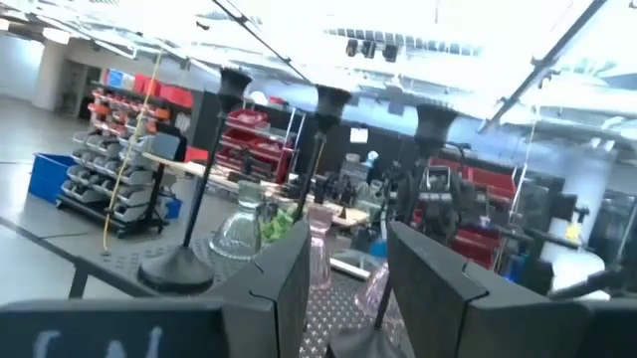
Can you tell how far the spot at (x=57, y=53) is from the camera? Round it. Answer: 4.79 metres
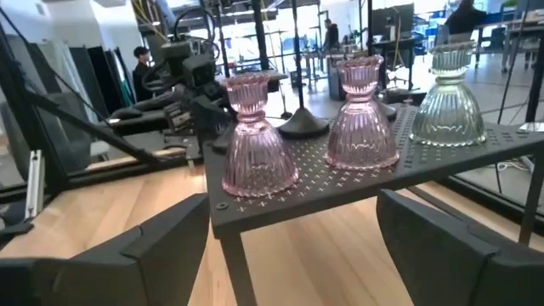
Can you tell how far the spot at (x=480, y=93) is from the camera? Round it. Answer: 4.07 metres
